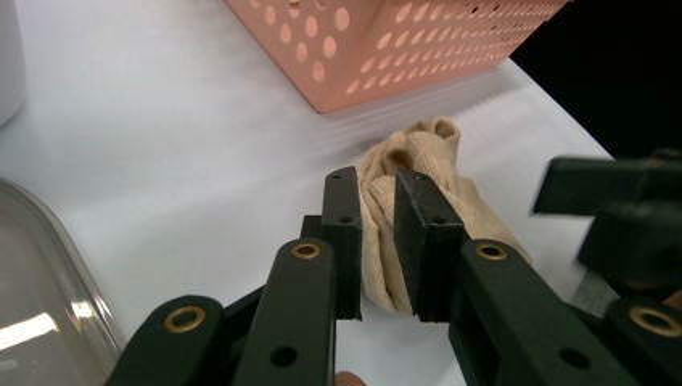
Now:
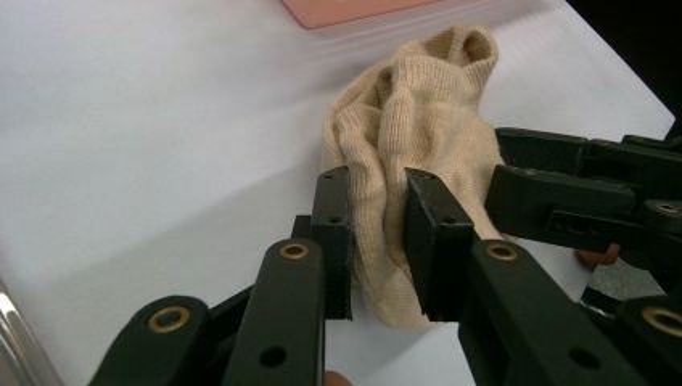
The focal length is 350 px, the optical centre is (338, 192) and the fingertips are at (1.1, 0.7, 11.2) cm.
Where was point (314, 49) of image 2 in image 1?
[326, 129]
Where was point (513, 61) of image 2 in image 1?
[490, 135]
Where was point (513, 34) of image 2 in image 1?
[488, 111]
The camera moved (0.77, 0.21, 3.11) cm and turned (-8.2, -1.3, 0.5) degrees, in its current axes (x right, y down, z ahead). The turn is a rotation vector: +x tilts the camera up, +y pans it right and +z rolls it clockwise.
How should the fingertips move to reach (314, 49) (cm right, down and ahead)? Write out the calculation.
Same point in image 1: (326, 129)
Lens distortion: small
Without the rotation = (326, 129) rotated by (8.2, 1.3, -0.5) degrees = (333, 76)
Parallax in y = 76 − 49 = 27 px
Pixels from centre = 76 − 192 = -116 px
Depth = (focal length × move down − pixels from centre × move ahead) / parallax = (350 × 0.21 − (-116) × 3.11) / 27 = (73.5 − (-360.76)) / 27 = 434.26 / 27 = 16.1 cm
Right of the camera = (x − centre x) × depth / focal length = (314 − 338) × 16.1 / 350 = -1.1 cm
Down from the camera = (y − centre y) × depth / focal length = (49 − 192) × 16.1 / 350 = -6.6 cm
From the fingertips = (right, down, depth) − fingertips = (-1.1, -6.6, 16.1) − (1.1, 0.7, 11.2) = (-2.2, -7.3, 4.9) cm
Between the fingers? no
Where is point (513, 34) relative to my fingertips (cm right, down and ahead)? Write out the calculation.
Same point in image 1: (488, 111)
Lens distortion: small, but the shift is too small to rely on once the turn is undone
Estimated depth ≈ 25.6 cm
Right of the camera ≈ 13.0 cm
Down from the camera ≈ -11.7 cm
From the fingertips = (right, down, depth) − fingertips = (13.0, -11.7, 25.6) − (1.1, 0.7, 11.2) = (11.9, -12.4, 14.4) cm
Between the fingers? no
